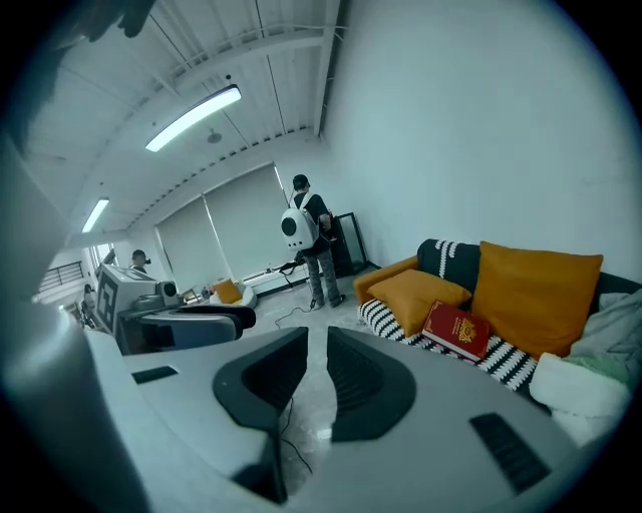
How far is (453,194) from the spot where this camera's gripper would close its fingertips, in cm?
106.0

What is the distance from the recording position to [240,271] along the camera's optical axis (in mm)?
2904

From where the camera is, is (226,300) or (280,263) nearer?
(226,300)

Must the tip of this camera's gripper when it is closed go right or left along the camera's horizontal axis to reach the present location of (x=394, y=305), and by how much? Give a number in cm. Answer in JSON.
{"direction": "right", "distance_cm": 38.1}

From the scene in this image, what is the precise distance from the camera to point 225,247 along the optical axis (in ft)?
9.122

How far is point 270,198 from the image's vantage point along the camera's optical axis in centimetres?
272.4

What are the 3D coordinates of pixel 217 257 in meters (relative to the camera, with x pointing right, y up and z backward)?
(-2.140, -0.054, -2.785)

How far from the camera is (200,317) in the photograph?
0.340ft

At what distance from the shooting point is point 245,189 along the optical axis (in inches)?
103.39

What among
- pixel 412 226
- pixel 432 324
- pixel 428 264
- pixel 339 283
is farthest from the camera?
pixel 339 283

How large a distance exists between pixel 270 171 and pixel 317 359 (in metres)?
3.030

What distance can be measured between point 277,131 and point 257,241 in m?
2.112

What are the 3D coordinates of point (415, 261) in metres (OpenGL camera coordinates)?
(0.739, -0.052, -1.066)

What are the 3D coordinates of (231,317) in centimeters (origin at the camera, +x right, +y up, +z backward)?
(-7.7, -5.4, -11.5)

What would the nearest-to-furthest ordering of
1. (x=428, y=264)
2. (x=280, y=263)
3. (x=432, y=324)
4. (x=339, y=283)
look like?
(x=432, y=324), (x=428, y=264), (x=339, y=283), (x=280, y=263)

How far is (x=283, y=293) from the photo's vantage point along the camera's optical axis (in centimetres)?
274.8

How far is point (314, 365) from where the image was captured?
106.6 centimetres

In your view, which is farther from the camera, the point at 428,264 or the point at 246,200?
the point at 246,200

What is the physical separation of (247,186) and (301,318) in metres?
2.544

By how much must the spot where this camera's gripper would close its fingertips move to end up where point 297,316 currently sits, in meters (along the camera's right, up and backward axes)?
(-0.294, -0.748, -1.764)

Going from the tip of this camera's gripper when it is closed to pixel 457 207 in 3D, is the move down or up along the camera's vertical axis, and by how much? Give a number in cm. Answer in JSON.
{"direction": "up", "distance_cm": 32.7}

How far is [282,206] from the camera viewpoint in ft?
9.132

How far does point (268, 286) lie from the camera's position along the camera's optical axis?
2877 millimetres

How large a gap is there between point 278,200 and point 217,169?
142.7 centimetres

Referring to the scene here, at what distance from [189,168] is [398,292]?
11.938 ft

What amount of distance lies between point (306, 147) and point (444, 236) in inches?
106.86
